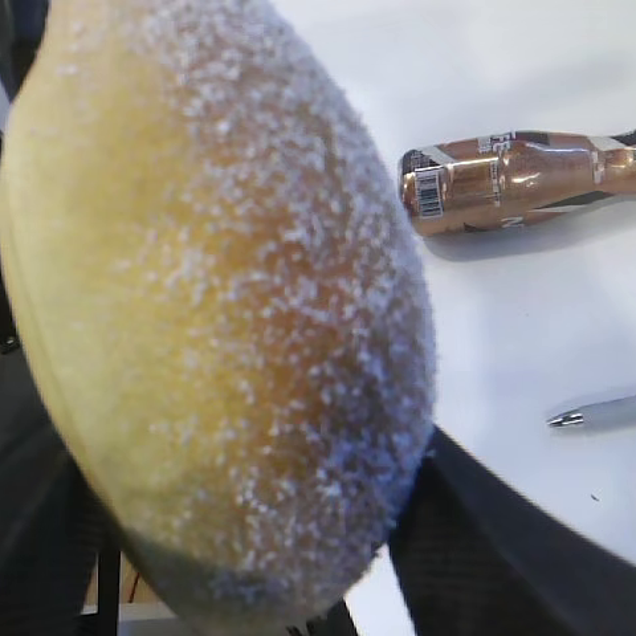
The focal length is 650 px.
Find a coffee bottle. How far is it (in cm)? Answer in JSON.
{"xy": [521, 179], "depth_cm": 38.1}
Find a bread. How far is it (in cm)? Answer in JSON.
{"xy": [217, 293], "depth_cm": 7.8}
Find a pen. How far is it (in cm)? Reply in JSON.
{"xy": [614, 412], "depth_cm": 32.0}
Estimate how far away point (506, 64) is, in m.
0.51
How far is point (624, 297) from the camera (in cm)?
36.1
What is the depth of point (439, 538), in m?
0.09
